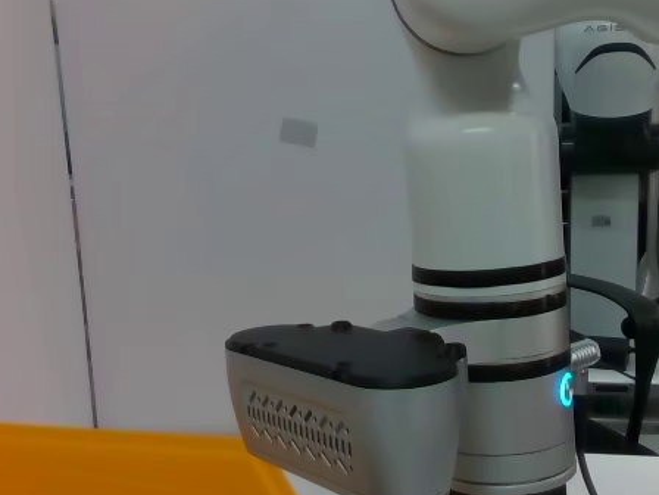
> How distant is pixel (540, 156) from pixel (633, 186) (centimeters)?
217.7
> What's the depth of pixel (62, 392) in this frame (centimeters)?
75.3
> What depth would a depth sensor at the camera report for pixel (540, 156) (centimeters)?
34.2
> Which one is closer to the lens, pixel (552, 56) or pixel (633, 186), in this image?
pixel (552, 56)
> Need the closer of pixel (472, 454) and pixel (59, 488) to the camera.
pixel (472, 454)
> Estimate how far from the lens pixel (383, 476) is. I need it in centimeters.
28.8
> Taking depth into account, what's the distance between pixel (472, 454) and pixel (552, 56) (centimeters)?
41.6
